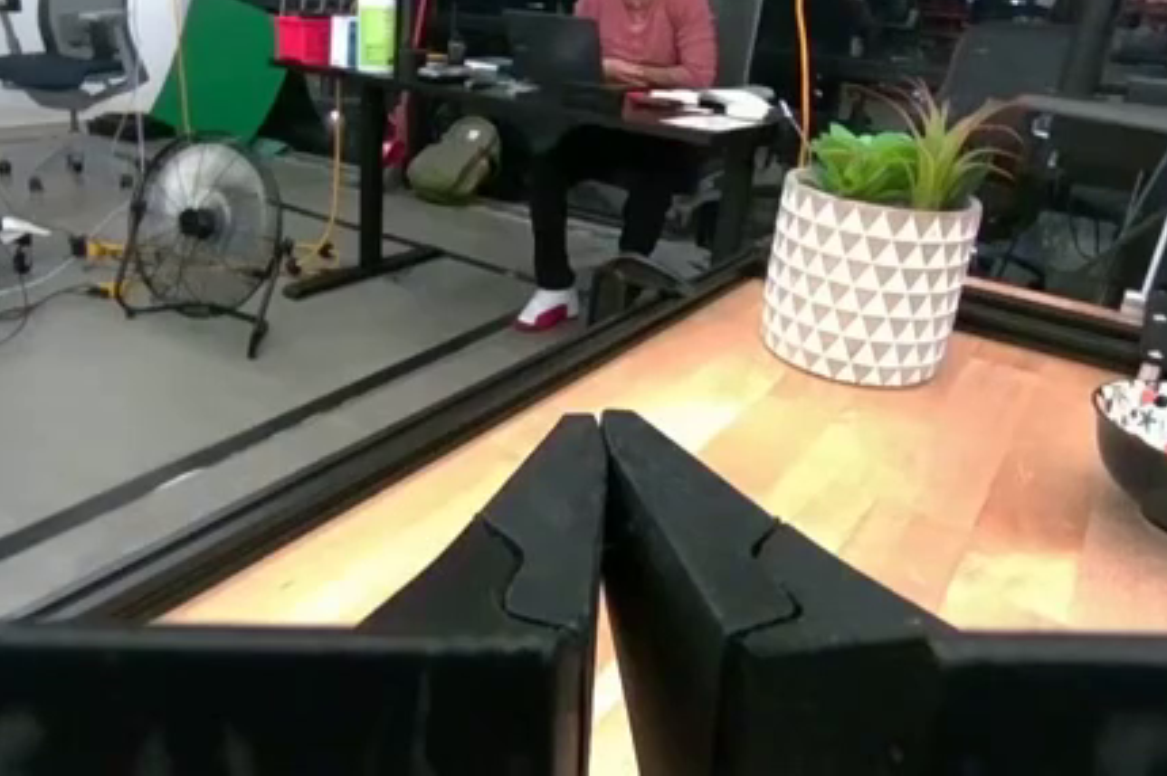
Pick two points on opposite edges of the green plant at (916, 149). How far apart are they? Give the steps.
Real span ≈ 11.7 cm
Opposite edges: (820, 136), (997, 161)
Apparent span = √((997 − 820)² + (161 − 136)²) = 179 px
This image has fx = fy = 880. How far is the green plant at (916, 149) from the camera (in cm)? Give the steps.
Depth = focal length × real span ÷ apparent span = 880 × 11.7 ÷ 179 = 57.5 cm
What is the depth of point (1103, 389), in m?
0.487
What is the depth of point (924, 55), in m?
3.152
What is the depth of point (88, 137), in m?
3.913
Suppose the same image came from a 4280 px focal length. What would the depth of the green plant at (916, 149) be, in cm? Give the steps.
Depth = focal length × real span ÷ apparent span = 4280 × 11.7 ÷ 179 = 279.8 cm
